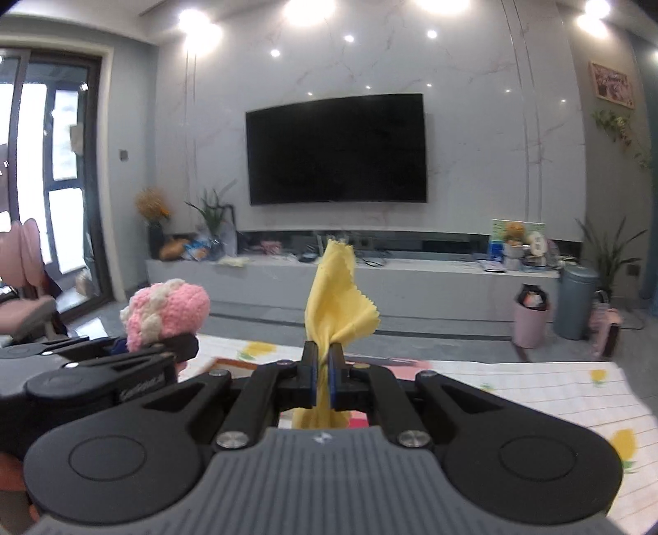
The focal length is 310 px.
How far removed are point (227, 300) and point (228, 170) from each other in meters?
0.97

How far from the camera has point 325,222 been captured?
6.747 ft

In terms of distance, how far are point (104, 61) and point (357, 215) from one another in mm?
2629

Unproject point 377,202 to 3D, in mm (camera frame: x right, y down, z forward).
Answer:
(331, -472, 1918)

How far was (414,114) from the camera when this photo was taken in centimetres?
158.8

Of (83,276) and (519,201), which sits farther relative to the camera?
(83,276)

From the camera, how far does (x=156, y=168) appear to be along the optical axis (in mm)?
2346

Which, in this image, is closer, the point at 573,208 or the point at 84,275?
the point at 573,208

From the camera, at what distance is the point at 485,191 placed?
1690 mm

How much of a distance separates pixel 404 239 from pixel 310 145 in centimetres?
85.0

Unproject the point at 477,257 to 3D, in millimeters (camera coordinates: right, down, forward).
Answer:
(982, -127, 1833)

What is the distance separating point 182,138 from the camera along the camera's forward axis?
218.1 centimetres

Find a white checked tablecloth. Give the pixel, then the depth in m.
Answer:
[534, 395], 0.493 m

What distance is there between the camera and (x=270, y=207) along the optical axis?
2.14 m

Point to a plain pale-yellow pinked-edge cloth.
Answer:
(335, 304)

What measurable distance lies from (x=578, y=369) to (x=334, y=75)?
2.04m

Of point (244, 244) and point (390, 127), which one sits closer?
point (390, 127)

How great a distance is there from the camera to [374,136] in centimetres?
170.4

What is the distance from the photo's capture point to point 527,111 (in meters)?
1.43
